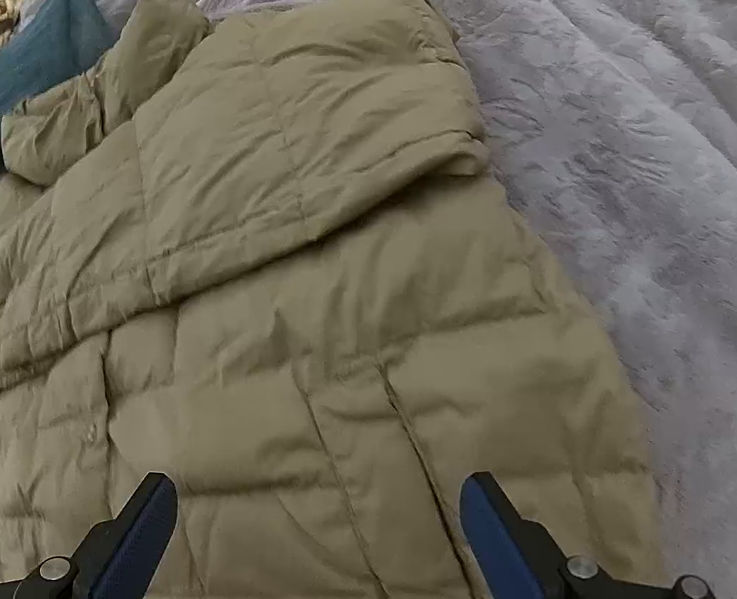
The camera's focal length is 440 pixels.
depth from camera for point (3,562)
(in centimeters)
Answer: Around 21.9 cm.
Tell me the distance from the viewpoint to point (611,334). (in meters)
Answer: It's about 0.176 m away.
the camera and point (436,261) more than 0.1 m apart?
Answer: Yes.
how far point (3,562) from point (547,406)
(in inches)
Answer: Around 16.3 in.
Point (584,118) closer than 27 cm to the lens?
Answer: Yes.
